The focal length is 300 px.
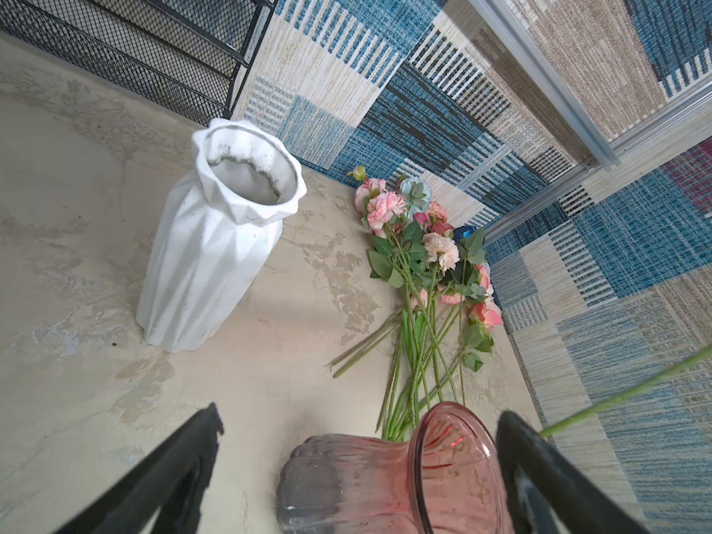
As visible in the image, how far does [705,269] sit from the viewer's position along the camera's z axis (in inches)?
22.22

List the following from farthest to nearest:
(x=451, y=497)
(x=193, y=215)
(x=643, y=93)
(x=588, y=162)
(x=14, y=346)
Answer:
(x=588, y=162), (x=643, y=93), (x=14, y=346), (x=451, y=497), (x=193, y=215)

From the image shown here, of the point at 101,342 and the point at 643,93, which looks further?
the point at 643,93

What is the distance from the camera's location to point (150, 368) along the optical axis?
0.307 metres

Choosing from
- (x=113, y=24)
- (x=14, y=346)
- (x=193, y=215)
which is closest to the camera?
(x=193, y=215)

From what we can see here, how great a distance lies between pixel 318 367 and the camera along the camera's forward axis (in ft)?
1.374

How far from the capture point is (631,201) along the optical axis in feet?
2.209

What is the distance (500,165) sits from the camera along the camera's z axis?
2.391 ft

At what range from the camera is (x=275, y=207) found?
0.582 feet

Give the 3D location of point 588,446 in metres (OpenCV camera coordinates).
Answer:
(0.511, 0.367, 0.664)

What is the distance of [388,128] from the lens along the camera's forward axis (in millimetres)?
602

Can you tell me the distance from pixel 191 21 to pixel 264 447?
20.31 inches

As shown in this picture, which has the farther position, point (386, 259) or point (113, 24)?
point (386, 259)

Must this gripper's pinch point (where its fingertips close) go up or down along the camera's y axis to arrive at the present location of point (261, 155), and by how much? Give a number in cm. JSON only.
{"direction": "up", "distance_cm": 12.2}

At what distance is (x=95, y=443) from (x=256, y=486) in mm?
150

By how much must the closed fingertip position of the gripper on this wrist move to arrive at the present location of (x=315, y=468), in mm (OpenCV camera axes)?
(-38, 129, 192)

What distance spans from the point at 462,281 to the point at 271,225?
0.516 m

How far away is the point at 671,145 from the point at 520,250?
369mm

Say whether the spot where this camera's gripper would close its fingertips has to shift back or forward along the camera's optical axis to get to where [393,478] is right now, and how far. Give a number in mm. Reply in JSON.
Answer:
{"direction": "forward", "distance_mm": 122}

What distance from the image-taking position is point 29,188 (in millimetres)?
314

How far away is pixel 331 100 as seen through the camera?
54.0 centimetres

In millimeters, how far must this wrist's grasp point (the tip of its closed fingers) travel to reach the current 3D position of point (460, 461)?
195

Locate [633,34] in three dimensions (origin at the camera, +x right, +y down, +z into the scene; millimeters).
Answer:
(480, -376, 501)

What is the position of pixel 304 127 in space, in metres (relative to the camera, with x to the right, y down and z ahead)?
(-0.100, -0.252, 0.573)

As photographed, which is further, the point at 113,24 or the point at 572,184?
the point at 572,184

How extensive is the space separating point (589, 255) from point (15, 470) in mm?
977

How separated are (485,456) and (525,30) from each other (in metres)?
0.534
